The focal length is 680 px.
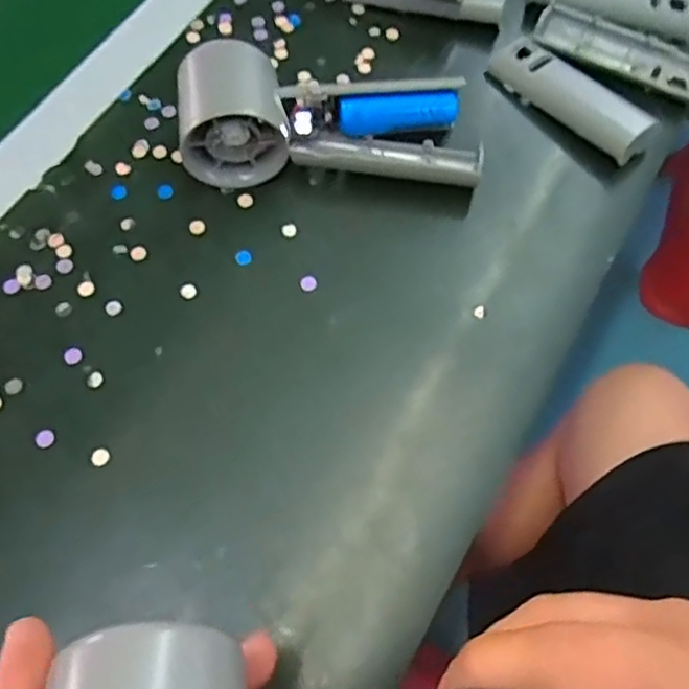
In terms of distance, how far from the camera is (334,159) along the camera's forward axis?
0.38 m

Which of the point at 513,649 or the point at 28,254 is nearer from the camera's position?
the point at 513,649

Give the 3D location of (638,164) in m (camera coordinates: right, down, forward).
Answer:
(0.172, -0.105, 0.400)

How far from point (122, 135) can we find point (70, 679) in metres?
0.32

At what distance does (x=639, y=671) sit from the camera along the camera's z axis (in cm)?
18.8

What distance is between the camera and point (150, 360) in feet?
1.13

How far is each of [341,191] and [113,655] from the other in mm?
277

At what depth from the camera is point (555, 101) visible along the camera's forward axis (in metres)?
0.40

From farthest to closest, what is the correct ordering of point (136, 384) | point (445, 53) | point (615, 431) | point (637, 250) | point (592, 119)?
point (637, 250) → point (615, 431) → point (445, 53) → point (592, 119) → point (136, 384)

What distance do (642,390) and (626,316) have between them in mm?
767

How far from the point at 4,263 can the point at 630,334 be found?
46.64 inches

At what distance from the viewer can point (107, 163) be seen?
39.8 cm

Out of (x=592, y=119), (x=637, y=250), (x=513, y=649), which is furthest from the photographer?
(x=637, y=250)

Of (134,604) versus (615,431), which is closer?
(134,604)

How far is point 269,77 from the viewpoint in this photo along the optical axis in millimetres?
370

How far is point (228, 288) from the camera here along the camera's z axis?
366mm

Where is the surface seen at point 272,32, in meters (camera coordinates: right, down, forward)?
(-0.047, -0.202, 0.443)

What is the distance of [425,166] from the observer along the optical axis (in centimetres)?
38.0

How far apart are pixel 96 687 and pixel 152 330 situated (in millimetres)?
202

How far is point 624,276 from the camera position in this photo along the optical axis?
51.97 inches

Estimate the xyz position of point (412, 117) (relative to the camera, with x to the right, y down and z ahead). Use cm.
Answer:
(3.8, -12.7, 38.2)

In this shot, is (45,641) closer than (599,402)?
Yes

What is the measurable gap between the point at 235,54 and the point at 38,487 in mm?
243
